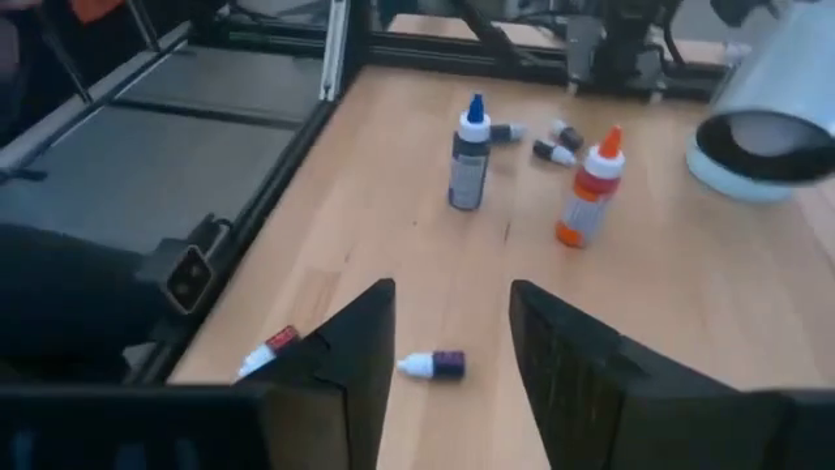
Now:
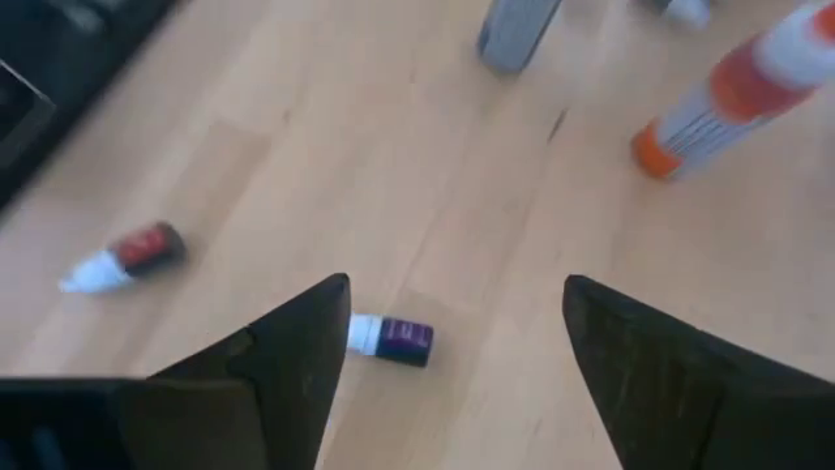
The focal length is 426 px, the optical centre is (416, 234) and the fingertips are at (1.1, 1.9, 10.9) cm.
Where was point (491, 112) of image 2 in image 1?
[465, 232]
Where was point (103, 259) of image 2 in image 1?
[262, 350]
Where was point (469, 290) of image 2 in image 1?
[480, 332]
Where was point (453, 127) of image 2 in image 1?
[445, 244]
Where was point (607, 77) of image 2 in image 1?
[528, 199]
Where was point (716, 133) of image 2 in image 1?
[589, 212]
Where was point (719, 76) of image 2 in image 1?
[575, 183]
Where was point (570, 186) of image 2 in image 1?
[525, 262]
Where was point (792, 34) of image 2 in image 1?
[595, 157]
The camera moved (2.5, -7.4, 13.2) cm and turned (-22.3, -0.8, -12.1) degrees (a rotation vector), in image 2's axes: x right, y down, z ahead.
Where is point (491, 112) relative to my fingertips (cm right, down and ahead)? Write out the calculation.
In image 1: (465, 232)
Lens distortion: small
With the camera's turn undone = (465, 232) rotated by (22.3, 0.8, 12.1) degrees = (493, 71)
Disparity in y = 71 - 112 = -41 px
Pixels from centre = 71 - 234 = -163 px
Depth = (focal length * move down - pixels from centre * move ahead) / disparity = (426 * (-7.4) - (-163) * 13.2) / (-41) = (-3152.4 - (-2151.6)) / (-41) = -1000.8 / (-41) = 24.4 cm
Right of the camera = (x - centre x) * depth / focal length = (491 - 416) * 24.4 / 426 = 4.3 cm
Down from the camera = (y - centre y) * depth / focal length = (112 - 234) * 24.4 / 426 = -7.0 cm
From the fingertips = (right, down, depth) - fingertips = (4.3, -7.0, 24.4) - (1.1, 1.9, 10.9) = (3.2, -8.9, 13.5) cm
Between the fingers? no
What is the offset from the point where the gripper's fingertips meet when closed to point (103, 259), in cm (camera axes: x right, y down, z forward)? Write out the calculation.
In image 1: (262, 350)
Lens distortion: small
With the camera's turn undone = (262, 350) rotated by (22.3, 0.8, 12.1) degrees = (268, 149)
Disparity in x = 268 - 103 = 165 px
Pixels from centre = 268 - 416 = -148 px
Depth = (focal length * move right - pixels from centre * move ahead) / disparity = (426 * 2.5 - (-148) * 13.2) / 165 = (1065 - (-1953.6)) / 165 = 3018.6 / 165 = 18.3 cm
Right of the camera = (x - centre x) * depth / focal length = (103 - 416) * 18.3 / 426 = -13.4 cm
Down from the camera = (y - centre y) * depth / focal length = (259 - 234) * 18.3 / 426 = 1.1 cm
From the fingertips = (right, down, depth) - fingertips = (-13.4, 1.1, 18.3) - (1.1, 1.9, 10.9) = (-14.5, -0.8, 7.4) cm
Between the fingers? no
